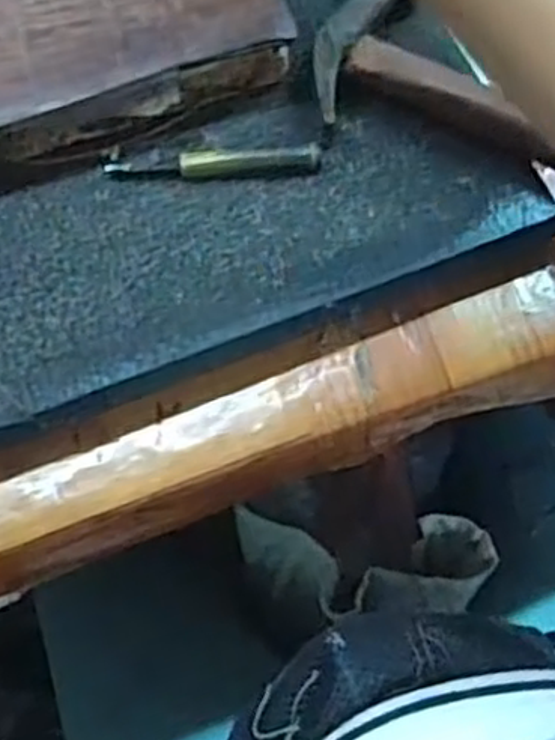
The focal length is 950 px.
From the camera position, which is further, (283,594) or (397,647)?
(283,594)

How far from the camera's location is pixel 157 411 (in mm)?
463

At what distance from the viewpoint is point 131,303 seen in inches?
17.73

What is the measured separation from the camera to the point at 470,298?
18.80 inches

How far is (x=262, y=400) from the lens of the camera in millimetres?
461

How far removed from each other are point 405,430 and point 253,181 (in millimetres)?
147

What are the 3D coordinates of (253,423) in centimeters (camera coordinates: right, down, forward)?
(-1.1, 2.5, 45.8)

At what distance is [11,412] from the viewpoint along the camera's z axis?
17.02 inches

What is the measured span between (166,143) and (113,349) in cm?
11.5

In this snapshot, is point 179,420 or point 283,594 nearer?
point 179,420

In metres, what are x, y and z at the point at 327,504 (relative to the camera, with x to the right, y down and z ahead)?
(0.032, 0.085, 0.610)

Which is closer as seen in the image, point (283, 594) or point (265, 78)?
point (265, 78)

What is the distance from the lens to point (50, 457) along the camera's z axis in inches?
18.06

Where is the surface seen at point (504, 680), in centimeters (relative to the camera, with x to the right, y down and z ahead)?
(10.0, 13.6, 42.2)

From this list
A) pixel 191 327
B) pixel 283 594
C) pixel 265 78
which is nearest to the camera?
pixel 191 327

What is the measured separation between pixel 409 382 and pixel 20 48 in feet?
0.812

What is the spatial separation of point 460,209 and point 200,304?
136 millimetres

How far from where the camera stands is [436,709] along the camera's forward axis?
1.366 feet

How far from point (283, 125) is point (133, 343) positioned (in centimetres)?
14.0

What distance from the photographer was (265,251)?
46.0 cm

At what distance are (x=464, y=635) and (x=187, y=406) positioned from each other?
0.577 ft

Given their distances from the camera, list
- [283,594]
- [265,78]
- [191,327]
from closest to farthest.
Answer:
[191,327]
[265,78]
[283,594]

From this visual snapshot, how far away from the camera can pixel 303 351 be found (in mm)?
470
